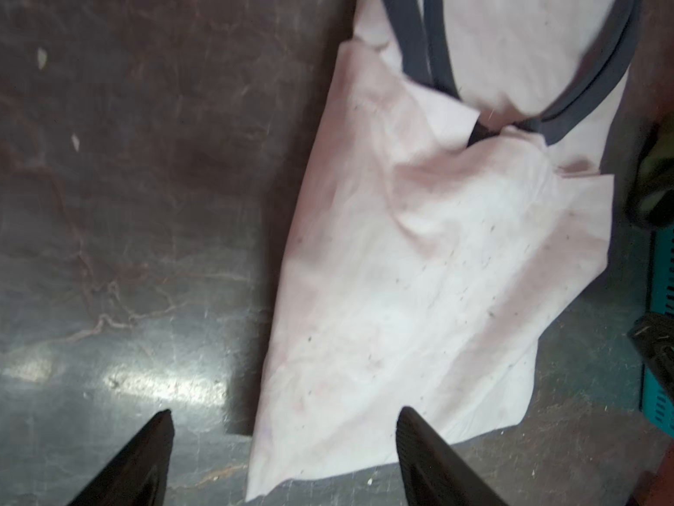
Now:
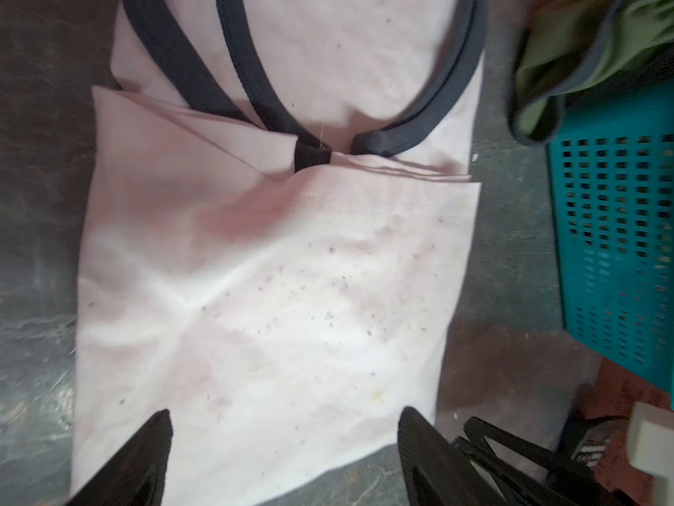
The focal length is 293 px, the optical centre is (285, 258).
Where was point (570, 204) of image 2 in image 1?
[672, 289]
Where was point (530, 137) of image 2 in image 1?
[646, 218]
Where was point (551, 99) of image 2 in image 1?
[671, 192]
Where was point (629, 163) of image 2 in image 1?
out of view
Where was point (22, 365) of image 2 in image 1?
[251, 343]
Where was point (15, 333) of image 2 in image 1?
[254, 316]
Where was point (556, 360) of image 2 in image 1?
[626, 440]
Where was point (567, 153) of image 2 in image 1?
out of view
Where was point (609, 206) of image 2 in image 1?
out of view
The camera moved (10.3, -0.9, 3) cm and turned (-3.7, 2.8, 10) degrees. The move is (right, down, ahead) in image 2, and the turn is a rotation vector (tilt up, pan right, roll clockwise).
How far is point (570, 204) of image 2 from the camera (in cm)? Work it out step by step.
In image 1: (672, 289)
Lens distortion: small
Without the rotation = (672, 289) rotated by (3.7, -2.8, -10) degrees = (634, 206)
Parallax in x = 634 - 570 = 64 px
Pixels from centre = 634 - 285 = 349 px
Depth = (focal length × move right - pixels from centre × move ahead) / parallax = (293 × 10.3 - 349 × 3) / 64 = (3017.9 - 1047) / 64 = 1970.9 / 64 = 30.8 cm
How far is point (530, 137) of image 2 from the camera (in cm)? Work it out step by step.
In image 1: (646, 218)
Lens distortion: small, but non-square pixels can throw off triangulation
Depth ≈ 27.4 cm
